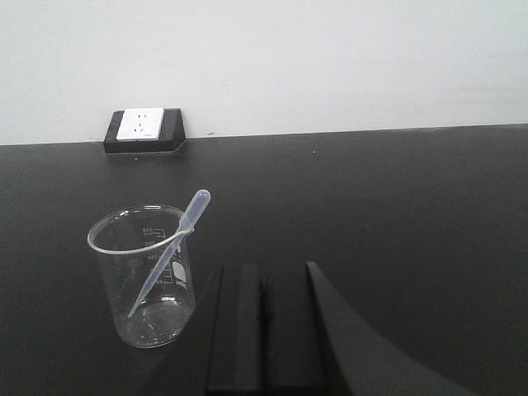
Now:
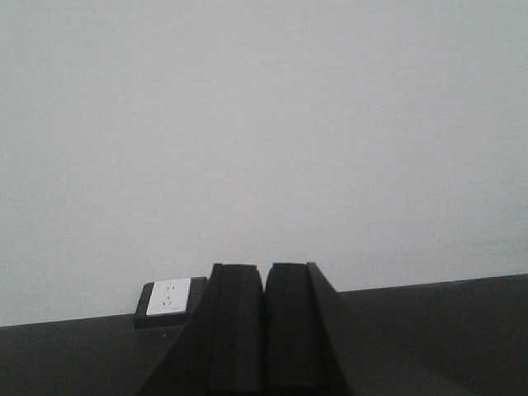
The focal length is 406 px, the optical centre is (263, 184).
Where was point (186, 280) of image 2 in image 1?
[159, 109]
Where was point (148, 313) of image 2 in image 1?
[119, 137]
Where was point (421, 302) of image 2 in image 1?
[400, 143]
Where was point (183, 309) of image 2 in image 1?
[156, 136]
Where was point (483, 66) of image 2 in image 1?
out of view
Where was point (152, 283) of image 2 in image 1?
[122, 111]
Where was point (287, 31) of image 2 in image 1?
out of view
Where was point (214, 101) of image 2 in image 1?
out of view
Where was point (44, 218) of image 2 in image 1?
out of view
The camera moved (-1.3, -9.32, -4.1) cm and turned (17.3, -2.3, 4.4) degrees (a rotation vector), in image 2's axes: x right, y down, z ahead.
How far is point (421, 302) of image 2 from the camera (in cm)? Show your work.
Same point in image 1: (400, 143)
Lens distortion: small
With the camera's turn undone = (400, 143) rotated by (-17.3, 2.3, -4.4) degrees = (421, 256)
Disparity in y = 256 - 302 = -46 px
Pixels from centre = 256 - 184 = 72 px
Depth = (focal length * move down - pixels from centre * move ahead) / disparity = (406 * (-9.32) - 72 * (-4.1)) / (-46) = (-3783.92 - (-295.2)) / (-46) = -3488.72 / (-46) = 75.8 cm
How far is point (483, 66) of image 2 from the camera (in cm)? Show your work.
Same point in image 1: out of view, so can't triangulate
Depth by eye: about 82.4 cm
